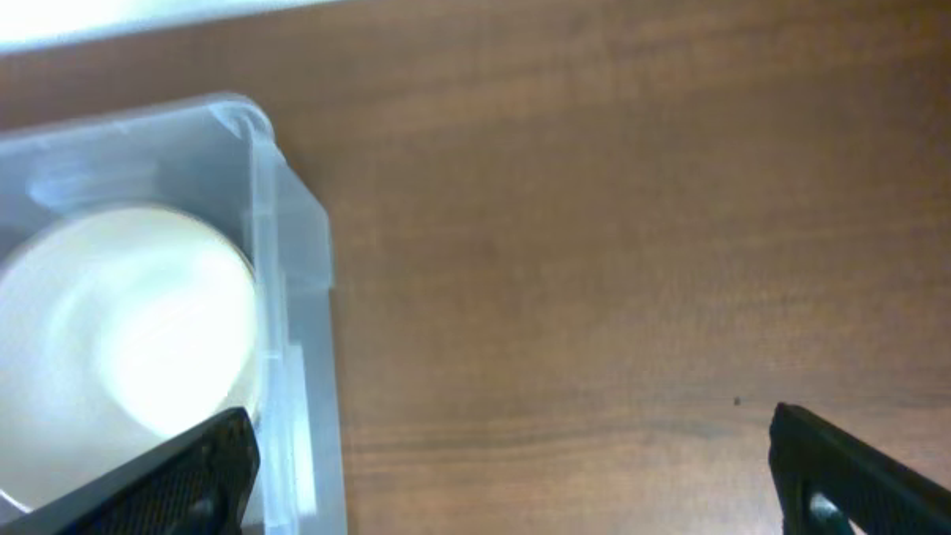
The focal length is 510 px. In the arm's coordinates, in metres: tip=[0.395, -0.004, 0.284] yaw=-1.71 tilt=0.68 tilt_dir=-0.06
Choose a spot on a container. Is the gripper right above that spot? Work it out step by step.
Container: at (187, 157)
Going straight down, the gripper lands at: (526, 396)
Error right in the picture ≈ -0.219 m
Error up in the picture ≈ 0.149 m
Picture right, in the arm's axes = (cos(yaw), sin(yaw)) = (cos(-1.71), sin(-1.71)) = (-0.139, -0.990)
Picture up, in the arm's axes = (-sin(yaw), cos(yaw)) = (0.990, -0.139)
Move = error right × picture right + error up × picture up = -0.219 × (-0.139, -0.990) + 0.149 × (0.990, -0.139) = (0.178, 0.196) m
Goal = tip + move = (0.395, -0.004) + (0.178, 0.196) = (0.573, 0.192) m
Distance to move = √(0.178² + 0.196²) = 0.265 m
Lined up (within 0.02 m)? 0.265 ≥ 0.02, so no
